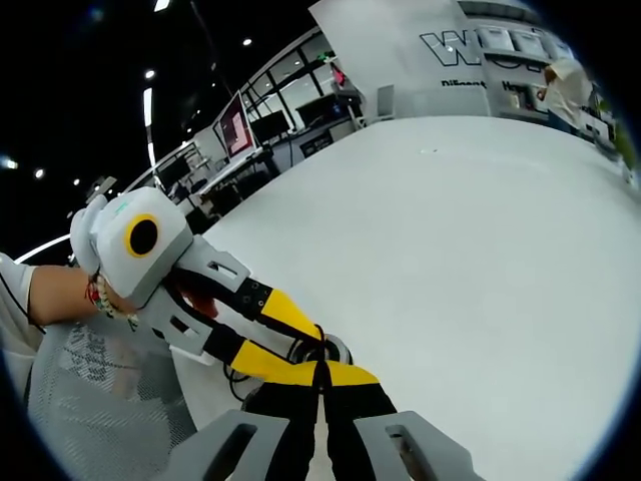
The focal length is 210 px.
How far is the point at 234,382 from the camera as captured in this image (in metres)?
0.156

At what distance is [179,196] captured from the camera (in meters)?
3.110

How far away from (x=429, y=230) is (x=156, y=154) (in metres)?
5.980

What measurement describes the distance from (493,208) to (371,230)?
0.160 m

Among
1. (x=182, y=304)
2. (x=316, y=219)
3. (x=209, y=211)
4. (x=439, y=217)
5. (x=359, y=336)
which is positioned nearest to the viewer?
(x=182, y=304)

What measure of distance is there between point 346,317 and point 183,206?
12.990 ft

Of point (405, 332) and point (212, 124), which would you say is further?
point (212, 124)

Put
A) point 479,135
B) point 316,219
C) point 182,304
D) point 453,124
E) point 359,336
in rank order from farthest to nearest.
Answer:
1. point 453,124
2. point 479,135
3. point 316,219
4. point 359,336
5. point 182,304

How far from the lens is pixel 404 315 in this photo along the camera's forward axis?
0.150m

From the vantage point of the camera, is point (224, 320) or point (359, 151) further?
point (359, 151)

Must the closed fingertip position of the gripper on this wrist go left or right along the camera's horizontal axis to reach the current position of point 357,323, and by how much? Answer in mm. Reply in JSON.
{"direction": "right", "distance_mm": 24}

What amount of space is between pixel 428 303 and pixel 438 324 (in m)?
0.021

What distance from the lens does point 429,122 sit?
24.81 inches

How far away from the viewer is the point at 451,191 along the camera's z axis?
0.797 feet

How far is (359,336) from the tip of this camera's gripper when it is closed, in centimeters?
3.7

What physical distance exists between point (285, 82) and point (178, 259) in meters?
4.305

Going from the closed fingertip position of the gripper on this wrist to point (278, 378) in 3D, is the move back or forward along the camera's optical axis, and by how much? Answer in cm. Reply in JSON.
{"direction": "back", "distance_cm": 4.4}

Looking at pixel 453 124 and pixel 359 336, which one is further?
pixel 453 124

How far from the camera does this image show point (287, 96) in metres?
3.106

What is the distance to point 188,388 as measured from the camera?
0.164m

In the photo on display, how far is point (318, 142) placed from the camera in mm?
2009

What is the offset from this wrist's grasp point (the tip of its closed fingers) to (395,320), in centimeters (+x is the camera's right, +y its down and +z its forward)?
(5.2, -1.4, 2.5)

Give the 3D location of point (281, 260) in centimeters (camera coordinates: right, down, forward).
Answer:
(-5.2, 0.2, 27.3)

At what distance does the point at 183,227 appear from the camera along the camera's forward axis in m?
0.130

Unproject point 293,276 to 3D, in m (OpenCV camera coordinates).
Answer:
(-0.032, 0.020, 0.239)

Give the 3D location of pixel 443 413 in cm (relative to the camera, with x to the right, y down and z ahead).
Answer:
(7.2, 9.3, 8.6)

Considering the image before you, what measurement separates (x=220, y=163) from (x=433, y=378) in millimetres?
5791
